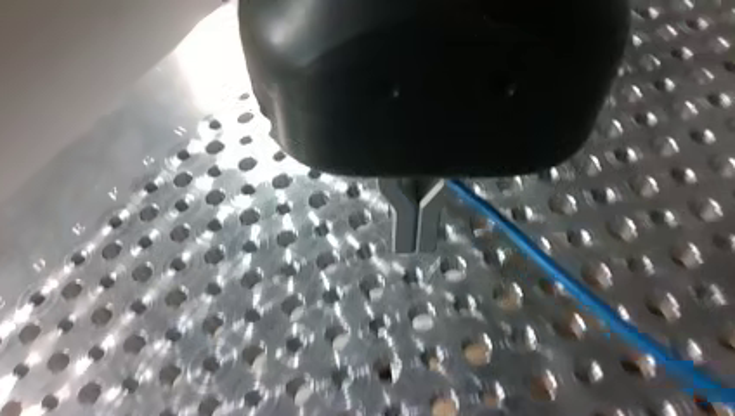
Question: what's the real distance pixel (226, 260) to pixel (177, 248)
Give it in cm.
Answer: 2.2

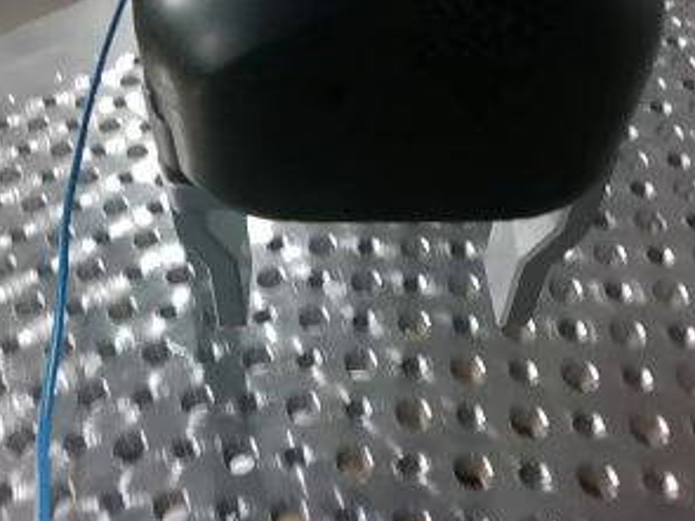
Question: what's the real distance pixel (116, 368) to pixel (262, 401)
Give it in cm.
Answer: 4.3

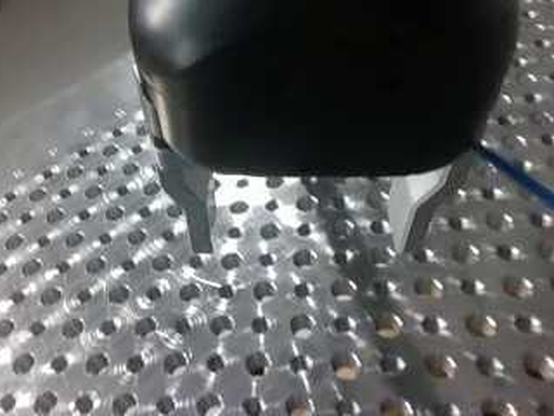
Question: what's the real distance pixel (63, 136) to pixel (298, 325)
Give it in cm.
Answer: 17.3

